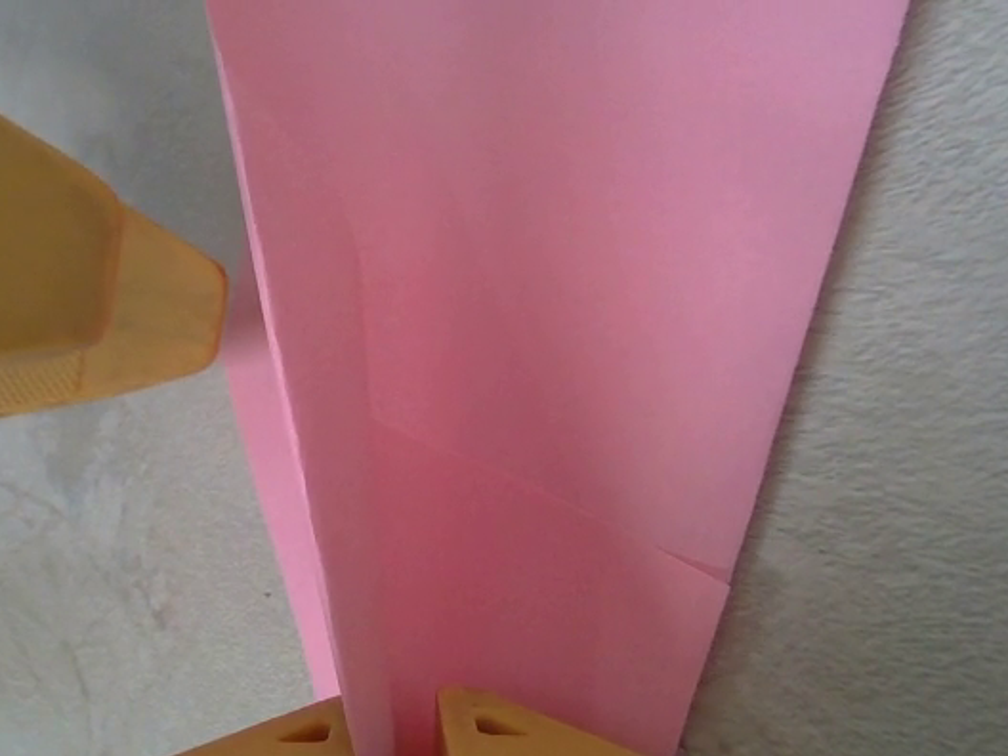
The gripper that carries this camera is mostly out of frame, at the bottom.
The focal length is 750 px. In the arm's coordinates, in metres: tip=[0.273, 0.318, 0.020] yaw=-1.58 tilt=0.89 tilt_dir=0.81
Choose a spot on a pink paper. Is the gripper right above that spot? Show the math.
Pink paper: at (543, 224)
Where the gripper would land: (405, 724)
Error right in the picture: about 0.017 m
Error up in the picture: about 0.062 m
Picture right, in the arm's axes = (cos(yaw), sin(yaw)) = (cos(-1.58), sin(-1.58)) = (-0.009, -1.000)
Picture up, in the arm's axes = (-sin(yaw), cos(yaw)) = (1.000, -0.009)
Move = error right * picture right + error up * picture up = 0.017 * (-0.009, -1.000) + 0.062 * (1.000, -0.009) = (0.062, -0.018) m
Goal = tip + move = (0.273, 0.318) + (0.062, -0.018) = (0.335, 0.300) m
Distance to move = sqrt(0.062^2 + (-0.018)^2) = 0.065 m
Lined up (within 0.02 m)? 0.065 >= 0.02, so no
